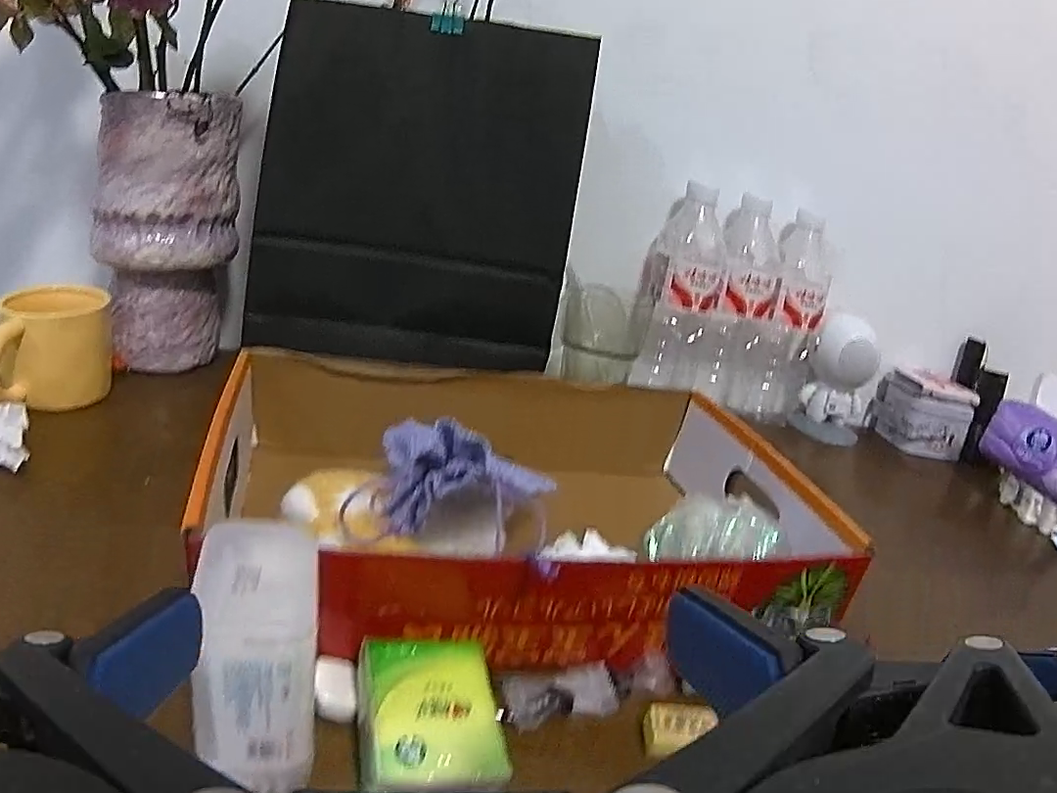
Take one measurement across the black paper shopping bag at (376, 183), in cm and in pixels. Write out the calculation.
True size ≈ 24.8 cm
Opposite edges: (262, 168), (573, 211)
Apparent size = √((573 − 262)² + (211 − 168)²) = 314 px
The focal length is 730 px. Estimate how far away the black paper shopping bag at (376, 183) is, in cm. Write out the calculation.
Distance = focal length × true size / apparent size = 730 × 24.8 / 314 = 57.7 cm
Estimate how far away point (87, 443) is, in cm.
46.8
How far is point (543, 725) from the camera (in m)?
0.287
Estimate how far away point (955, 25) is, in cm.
59.1
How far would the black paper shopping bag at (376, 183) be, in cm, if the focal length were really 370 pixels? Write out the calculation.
Distance = focal length × true size / apparent size = 370 × 24.8 / 314 = 29.2 cm
